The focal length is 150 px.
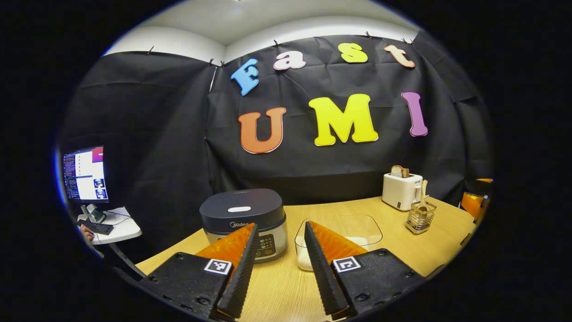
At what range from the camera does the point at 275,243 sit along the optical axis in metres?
0.277

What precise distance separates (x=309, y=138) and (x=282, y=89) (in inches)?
16.04

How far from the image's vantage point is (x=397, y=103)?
0.557m

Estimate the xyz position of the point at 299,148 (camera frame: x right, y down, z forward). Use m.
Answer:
(0.068, -0.073, 0.755)

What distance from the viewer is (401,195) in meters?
0.425

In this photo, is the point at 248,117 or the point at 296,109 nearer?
the point at 296,109

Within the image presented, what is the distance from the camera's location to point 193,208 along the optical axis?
0.783 m

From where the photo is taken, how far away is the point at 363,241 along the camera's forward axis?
1.010 ft

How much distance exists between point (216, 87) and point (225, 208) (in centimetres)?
113.3

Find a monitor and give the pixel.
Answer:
(84, 174)

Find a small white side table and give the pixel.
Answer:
[117, 229]

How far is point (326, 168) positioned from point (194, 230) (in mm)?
970

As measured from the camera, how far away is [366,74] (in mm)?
586

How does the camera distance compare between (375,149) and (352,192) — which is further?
(352,192)

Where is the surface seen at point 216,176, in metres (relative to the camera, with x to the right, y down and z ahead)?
(-0.472, 0.120, 0.913)

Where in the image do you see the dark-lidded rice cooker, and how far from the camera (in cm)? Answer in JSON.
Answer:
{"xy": [242, 214], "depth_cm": 26.1}

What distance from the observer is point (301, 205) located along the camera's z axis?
2.465 ft

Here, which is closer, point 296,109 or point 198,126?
point 296,109

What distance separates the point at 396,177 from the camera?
482 millimetres
